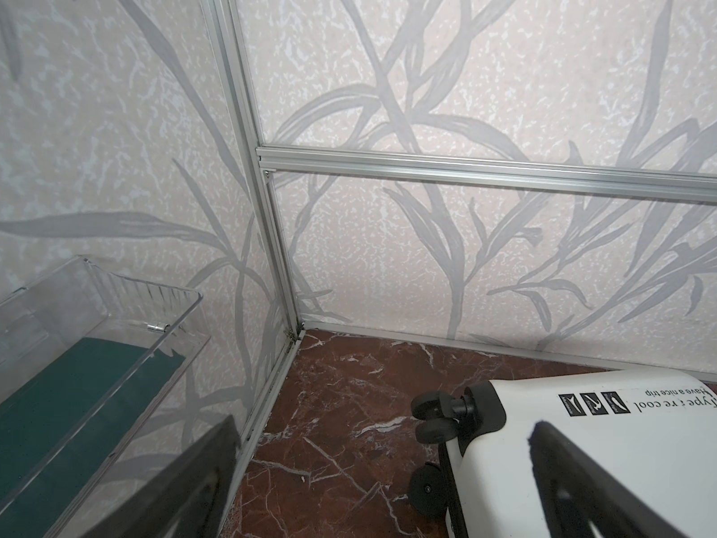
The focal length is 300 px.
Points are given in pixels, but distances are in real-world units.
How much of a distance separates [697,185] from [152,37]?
0.72 meters

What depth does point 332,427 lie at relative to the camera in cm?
56.4

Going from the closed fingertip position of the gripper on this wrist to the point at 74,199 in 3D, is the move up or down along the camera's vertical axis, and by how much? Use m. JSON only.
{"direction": "up", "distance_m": 0.111}

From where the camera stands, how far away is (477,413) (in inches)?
13.99

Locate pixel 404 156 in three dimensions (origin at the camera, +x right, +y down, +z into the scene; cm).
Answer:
(7.7, -17.0, 48.2)

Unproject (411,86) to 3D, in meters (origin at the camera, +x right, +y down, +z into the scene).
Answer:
(0.080, -0.253, 0.442)

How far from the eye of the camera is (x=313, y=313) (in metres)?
0.77

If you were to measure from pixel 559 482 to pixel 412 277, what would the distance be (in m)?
0.57

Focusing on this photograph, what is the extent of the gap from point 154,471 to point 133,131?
0.40m

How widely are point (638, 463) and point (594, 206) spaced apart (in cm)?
36.0

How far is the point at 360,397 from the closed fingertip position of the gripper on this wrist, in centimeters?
54.3

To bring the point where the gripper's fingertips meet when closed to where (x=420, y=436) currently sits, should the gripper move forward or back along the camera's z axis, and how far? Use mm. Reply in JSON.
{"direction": "forward", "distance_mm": 281}

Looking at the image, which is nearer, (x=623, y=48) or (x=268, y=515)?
(x=623, y=48)

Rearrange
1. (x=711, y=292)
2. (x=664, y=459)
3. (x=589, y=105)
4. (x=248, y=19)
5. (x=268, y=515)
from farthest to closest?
1. (x=711, y=292)
2. (x=268, y=515)
3. (x=248, y=19)
4. (x=589, y=105)
5. (x=664, y=459)

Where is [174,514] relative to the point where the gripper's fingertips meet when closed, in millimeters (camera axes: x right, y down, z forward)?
(-49, 2, -21)

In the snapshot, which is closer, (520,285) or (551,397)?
(551,397)

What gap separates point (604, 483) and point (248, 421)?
2.209 ft

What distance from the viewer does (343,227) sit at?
0.61 metres

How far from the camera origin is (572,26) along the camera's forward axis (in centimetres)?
36.2

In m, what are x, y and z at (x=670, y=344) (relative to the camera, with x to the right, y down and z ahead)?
(0.673, 0.153, 0.596)

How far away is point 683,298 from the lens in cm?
53.6

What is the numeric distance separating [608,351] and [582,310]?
14.1 centimetres

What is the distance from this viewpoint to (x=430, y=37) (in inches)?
15.91

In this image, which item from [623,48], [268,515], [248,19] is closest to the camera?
[623,48]

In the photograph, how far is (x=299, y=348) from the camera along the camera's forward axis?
702 mm

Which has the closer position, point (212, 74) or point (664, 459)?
point (664, 459)

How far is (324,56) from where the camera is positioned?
44.5 centimetres
